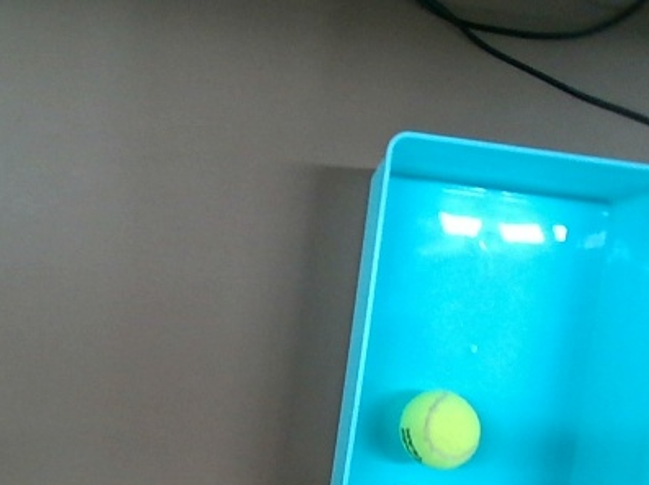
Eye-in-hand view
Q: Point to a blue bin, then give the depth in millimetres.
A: (537,155), 464 millimeters
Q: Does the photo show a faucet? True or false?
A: False.
